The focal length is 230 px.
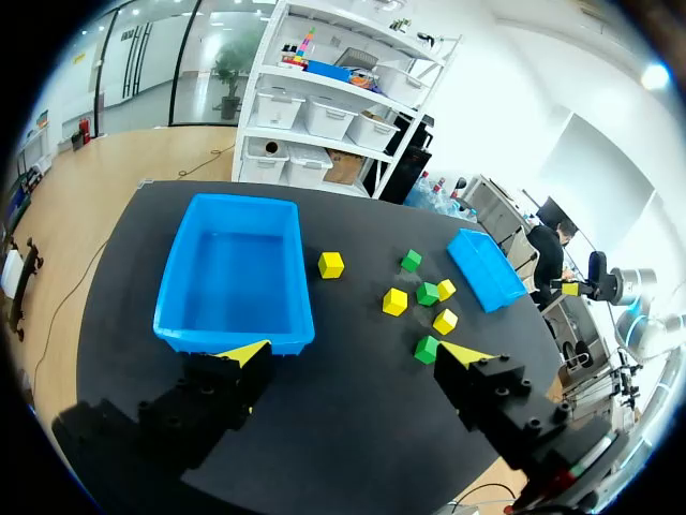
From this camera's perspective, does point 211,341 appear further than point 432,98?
No

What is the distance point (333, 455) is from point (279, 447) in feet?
0.21

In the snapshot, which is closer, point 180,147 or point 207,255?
point 207,255

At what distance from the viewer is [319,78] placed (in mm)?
967

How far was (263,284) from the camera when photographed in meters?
0.30

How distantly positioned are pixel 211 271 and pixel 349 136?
152.5cm

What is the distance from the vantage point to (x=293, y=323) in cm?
26.4

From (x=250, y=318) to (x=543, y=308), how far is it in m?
2.94

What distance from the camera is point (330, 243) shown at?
1.396 feet

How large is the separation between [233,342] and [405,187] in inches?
77.96

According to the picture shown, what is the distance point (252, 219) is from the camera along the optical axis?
1.096 ft

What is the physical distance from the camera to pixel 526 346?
0.46 m

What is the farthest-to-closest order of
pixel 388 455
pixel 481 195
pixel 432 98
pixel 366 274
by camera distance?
pixel 481 195 > pixel 432 98 > pixel 366 274 > pixel 388 455

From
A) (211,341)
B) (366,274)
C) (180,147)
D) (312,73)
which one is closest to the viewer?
(211,341)

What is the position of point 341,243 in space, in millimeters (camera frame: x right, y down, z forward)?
(-24, -38, 437)

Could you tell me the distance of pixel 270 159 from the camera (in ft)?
4.17

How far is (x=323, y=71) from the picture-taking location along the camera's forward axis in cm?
95.8

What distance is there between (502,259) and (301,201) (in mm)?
584

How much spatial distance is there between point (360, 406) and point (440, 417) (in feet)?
0.43

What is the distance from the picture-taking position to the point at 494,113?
1.73 metres

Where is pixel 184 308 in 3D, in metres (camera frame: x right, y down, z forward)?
(-0.215, 0.059, 0.225)

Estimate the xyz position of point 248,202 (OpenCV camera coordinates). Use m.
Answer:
(-0.160, -0.091, 0.309)

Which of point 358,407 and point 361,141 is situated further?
point 361,141
